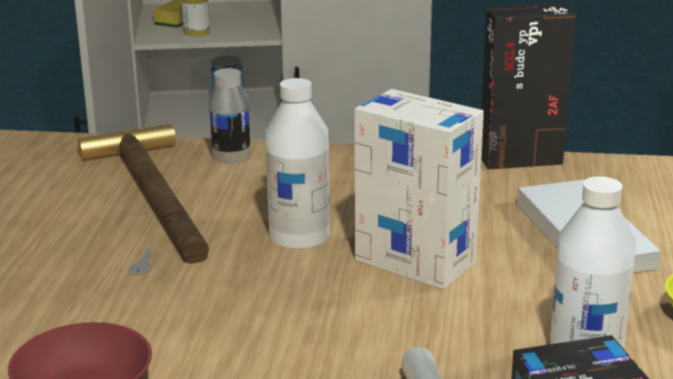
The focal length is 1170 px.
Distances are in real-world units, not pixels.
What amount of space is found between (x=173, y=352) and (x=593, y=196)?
373mm

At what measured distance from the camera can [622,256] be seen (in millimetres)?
917

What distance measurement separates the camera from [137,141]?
4.425ft

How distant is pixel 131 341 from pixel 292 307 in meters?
0.161

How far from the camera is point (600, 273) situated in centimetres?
91.9

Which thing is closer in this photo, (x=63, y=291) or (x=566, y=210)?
(x=63, y=291)

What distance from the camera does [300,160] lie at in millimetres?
1122

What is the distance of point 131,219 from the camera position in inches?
48.08

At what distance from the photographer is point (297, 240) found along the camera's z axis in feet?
3.800

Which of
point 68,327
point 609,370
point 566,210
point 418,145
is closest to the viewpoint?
point 609,370

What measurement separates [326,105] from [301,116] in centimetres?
148.2

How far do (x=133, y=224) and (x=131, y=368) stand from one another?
0.285 m

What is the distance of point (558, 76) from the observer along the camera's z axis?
129.0cm

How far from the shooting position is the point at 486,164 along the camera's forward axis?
1332 millimetres

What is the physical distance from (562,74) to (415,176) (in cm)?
31.6

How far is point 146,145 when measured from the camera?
1.373 m

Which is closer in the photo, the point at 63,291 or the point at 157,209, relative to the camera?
the point at 63,291

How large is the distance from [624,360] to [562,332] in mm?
82

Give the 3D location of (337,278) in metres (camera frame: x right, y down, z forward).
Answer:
(0.001, 0.084, 1.107)

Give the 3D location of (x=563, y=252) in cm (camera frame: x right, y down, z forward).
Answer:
(18.1, 5.0, 93.3)

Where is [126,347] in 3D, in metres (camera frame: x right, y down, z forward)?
(-0.173, 0.130, 0.968)

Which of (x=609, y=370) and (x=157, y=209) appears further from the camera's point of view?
(x=157, y=209)

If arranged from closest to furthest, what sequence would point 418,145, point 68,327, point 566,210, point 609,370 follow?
point 609,370 < point 68,327 < point 418,145 < point 566,210
